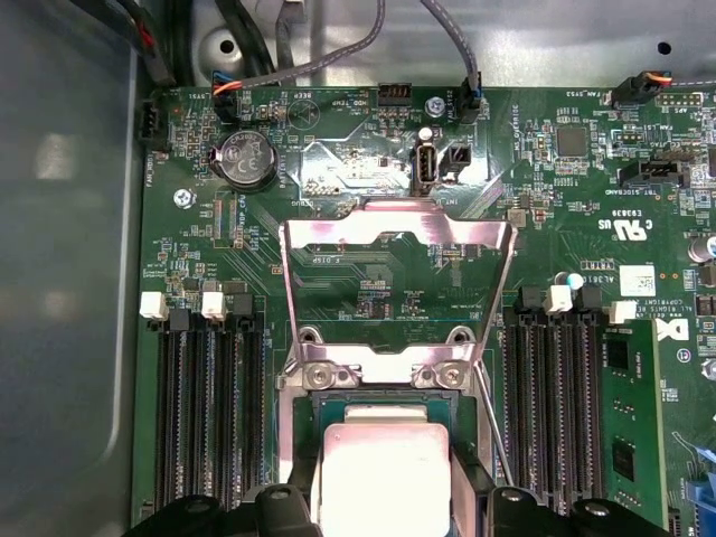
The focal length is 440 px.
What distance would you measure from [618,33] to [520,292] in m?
0.128

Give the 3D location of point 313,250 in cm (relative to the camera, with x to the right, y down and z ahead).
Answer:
(-1.6, -0.9, 16.4)

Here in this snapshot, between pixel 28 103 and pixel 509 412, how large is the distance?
0.565 ft

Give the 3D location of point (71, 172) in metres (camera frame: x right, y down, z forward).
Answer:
(-0.085, -0.030, 0.129)

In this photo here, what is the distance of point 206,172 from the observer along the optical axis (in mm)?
167

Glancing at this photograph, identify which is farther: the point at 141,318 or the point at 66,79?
the point at 141,318

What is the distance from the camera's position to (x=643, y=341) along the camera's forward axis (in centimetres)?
13.3

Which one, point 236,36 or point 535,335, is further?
point 236,36

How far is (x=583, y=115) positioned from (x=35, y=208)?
18.5 centimetres

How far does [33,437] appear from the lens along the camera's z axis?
114mm

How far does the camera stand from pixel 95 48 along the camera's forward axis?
0.140 meters

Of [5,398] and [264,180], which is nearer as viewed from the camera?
[5,398]

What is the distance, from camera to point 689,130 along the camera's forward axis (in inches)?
6.61

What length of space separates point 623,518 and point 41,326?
0.148 meters

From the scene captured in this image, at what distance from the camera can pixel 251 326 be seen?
0.157 metres

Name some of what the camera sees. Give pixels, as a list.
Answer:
- cpu cover (337, 229)

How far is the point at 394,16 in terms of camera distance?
0.611ft

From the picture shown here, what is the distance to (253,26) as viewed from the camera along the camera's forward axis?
185 millimetres
